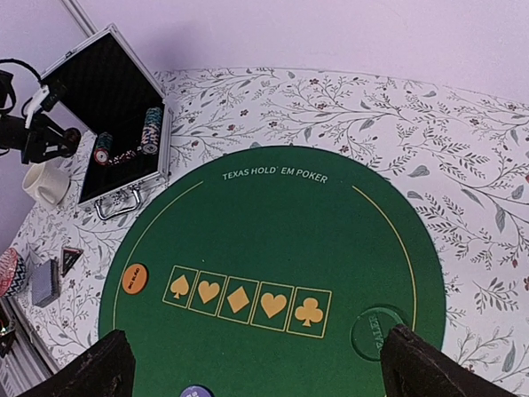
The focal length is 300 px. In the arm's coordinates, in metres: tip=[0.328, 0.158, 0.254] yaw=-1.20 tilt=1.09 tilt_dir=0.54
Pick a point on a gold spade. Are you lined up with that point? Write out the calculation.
Gold spade: pixel (179, 286)
Where the gripper would land if lowered vertically: (330, 367)
Offset right in the image: about -0.191 m
Offset up in the image: about 0.117 m
Image right, in the arm's axes = (cos(yaw), sin(yaw)) = (cos(-1.20), sin(-1.20)) = (0.362, -0.932)
Image up, in the arm's axes = (-sin(yaw), cos(yaw)) = (0.932, 0.362)
Move = offset right * image right + offset up * image up = -0.191 * (0.362, -0.932) + 0.117 * (0.932, 0.362) = (0.040, 0.220) m
New position = tip + move = (0.328, 0.158) + (0.040, 0.220) = (0.368, 0.378) m
Distance to move = sqrt(0.040^2 + 0.220^2) = 0.224 m
Lined up (within 0.02 m)? 0.224 >= 0.02, so no
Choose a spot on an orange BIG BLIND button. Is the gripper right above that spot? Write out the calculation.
Orange BIG BLIND button: pixel (134, 280)
Where the gripper would land if lowered vertically: (330, 367)
Offset right in the image: about -0.274 m
Offset up in the image: about 0.132 m
Image right, in the arm's axes = (cos(yaw), sin(yaw)) = (cos(-1.20), sin(-1.20)) = (0.362, -0.932)
Image up, in the arm's axes = (-sin(yaw), cos(yaw)) = (0.932, 0.362)
Move = offset right * image right + offset up * image up = -0.274 * (0.362, -0.932) + 0.132 * (0.932, 0.362) = (0.024, 0.303) m
New position = tip + move = (0.328, 0.158) + (0.024, 0.303) = (0.352, 0.461) m
Distance to move = sqrt(0.024^2 + 0.303^2) = 0.304 m
Lined up (within 0.02 m)? 0.304 >= 0.02, so no
